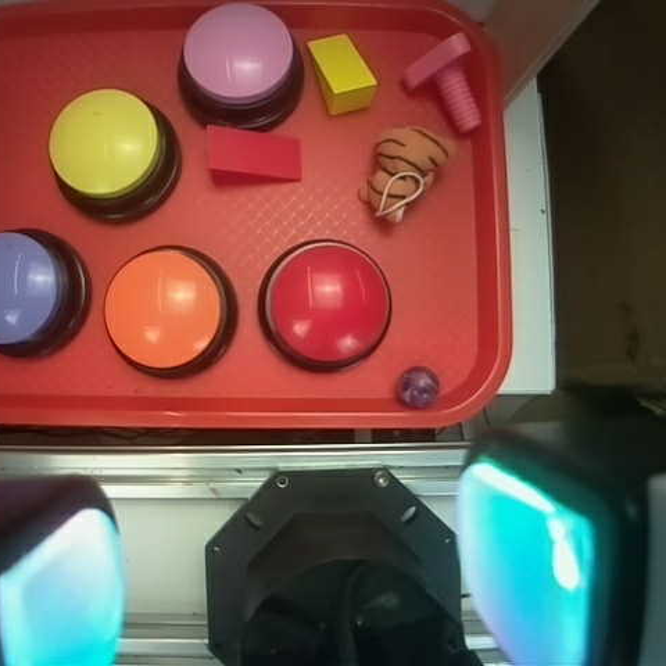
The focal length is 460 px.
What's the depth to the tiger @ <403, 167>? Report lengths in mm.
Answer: 287 millimetres
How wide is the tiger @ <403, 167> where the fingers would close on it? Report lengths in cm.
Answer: 5.9 centimetres
